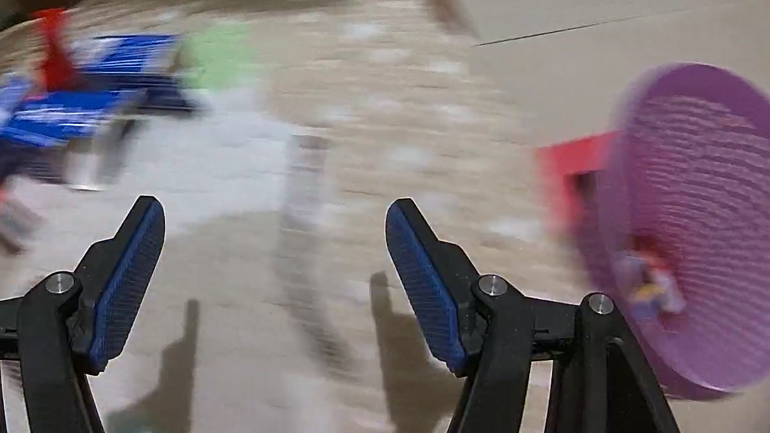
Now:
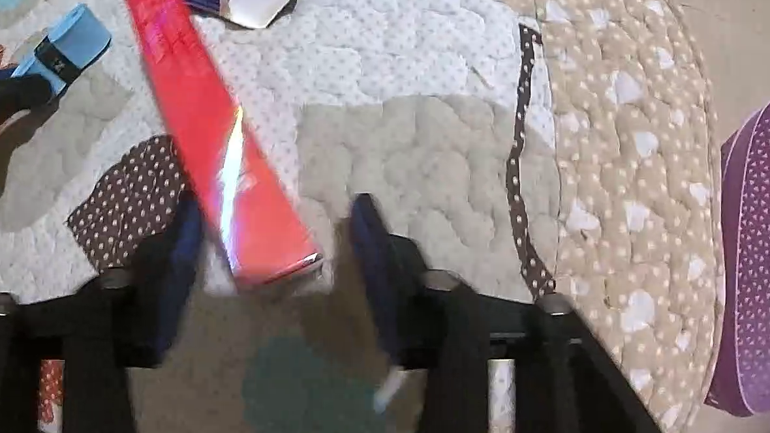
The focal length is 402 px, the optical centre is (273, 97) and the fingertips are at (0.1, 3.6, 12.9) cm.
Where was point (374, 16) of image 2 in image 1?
[176, 162]
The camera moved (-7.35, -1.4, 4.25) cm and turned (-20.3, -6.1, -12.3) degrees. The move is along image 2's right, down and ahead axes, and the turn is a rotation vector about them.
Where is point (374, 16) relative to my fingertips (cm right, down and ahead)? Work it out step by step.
In image 1: (176, 162)
Lens distortion: small
With the camera's turn undone = (176, 162) rotated by (20.3, 6.1, 12.3) degrees = (223, 1)
Parallax in x = 223 - 374 = -151 px
Pixels from centre = 223 - 273 = -50 px
Depth = (focal length · move right - pixels from centre · move ahead) / parallax = (402 · (-7.35) - (-50) · 4.25) / (-151) = (-2954.7 - (-212.5)) / (-151) = -2742.2 / (-151) = 18.2 cm
Right of the camera ≈ 4.7 cm
Down from the camera ≈ -3.8 cm
Offset = (right, down, depth) - fingertips = (4.7, -3.8, 18.2) - (0.1, 3.6, 12.9) = (4.6, -7.4, 5.3) cm
Between the fingers? no
